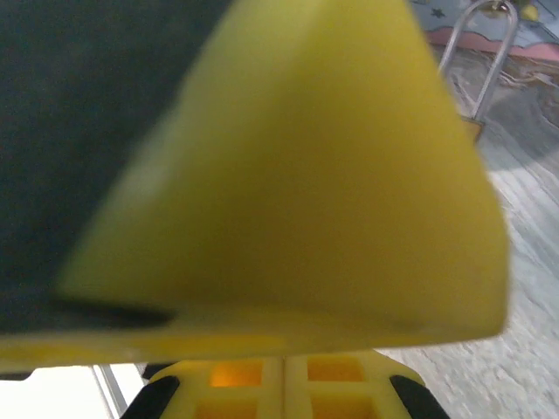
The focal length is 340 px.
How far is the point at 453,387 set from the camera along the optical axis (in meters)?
0.147

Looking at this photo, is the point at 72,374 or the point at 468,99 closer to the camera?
the point at 468,99

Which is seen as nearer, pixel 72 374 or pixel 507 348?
pixel 507 348

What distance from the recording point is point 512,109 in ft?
0.529

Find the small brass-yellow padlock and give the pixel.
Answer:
(490, 73)

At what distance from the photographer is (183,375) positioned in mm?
64

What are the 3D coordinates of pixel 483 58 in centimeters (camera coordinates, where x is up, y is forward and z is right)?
(7.8, 17.2, 10.3)

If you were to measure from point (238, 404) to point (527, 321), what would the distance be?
0.453 ft

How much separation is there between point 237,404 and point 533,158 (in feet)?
0.539

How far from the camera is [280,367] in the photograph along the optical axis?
6.6cm

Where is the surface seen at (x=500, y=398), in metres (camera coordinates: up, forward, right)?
(-0.078, 0.139, 0.091)

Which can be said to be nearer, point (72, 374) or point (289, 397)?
point (289, 397)

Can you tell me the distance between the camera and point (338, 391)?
0.060 metres

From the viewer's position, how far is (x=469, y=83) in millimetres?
173

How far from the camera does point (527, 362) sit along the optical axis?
13.8cm

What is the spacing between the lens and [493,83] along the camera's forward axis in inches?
6.57
